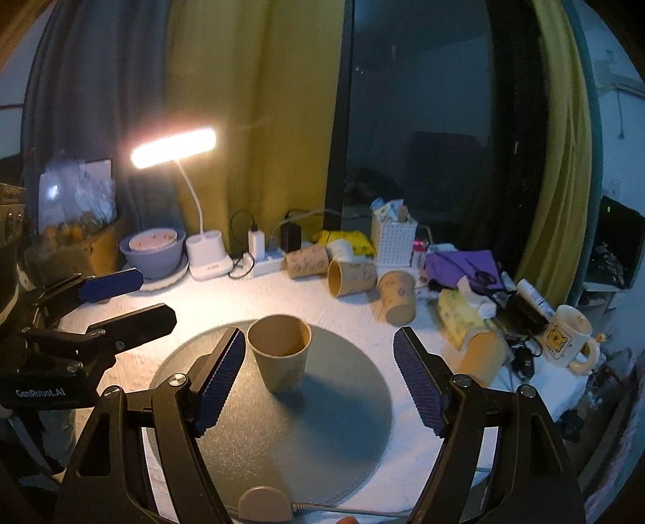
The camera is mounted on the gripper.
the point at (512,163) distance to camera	747 millimeters.
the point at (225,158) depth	473 millimeters.
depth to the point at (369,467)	192 millimeters.
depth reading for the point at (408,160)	766 millimeters.
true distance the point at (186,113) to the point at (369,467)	643 millimeters.
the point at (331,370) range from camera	320 millimeters.
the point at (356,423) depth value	245 millimeters.
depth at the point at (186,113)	385 millimeters.
